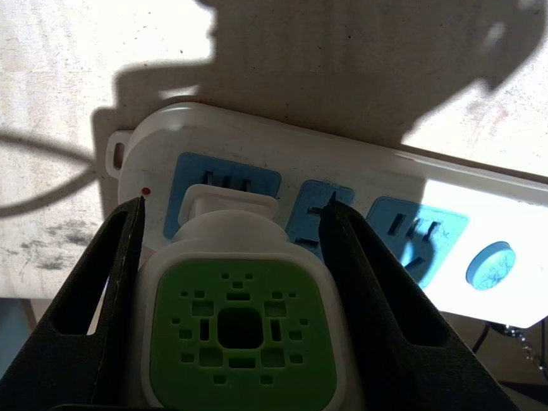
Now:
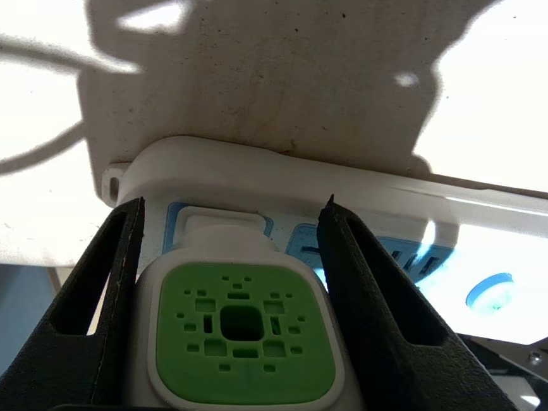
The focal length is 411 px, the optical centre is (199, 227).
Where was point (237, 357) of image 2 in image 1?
on the gripper
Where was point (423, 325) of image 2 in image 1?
on the gripper
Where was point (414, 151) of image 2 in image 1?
hidden
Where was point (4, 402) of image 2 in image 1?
on the gripper
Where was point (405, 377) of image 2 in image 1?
on the gripper
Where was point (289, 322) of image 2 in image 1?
on the gripper
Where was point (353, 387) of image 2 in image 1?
on the gripper
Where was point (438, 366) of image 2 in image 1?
on the gripper
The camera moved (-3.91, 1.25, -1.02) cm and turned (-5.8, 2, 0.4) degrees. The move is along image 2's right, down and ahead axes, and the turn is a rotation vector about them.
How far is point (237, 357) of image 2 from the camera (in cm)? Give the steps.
Same point in image 1: it moves with the camera, so can't triangulate
Depth by eye ≈ 7.8 cm
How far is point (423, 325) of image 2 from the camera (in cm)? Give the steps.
Same point in image 1: it moves with the camera, so can't triangulate
Depth by eye ≈ 8.3 cm
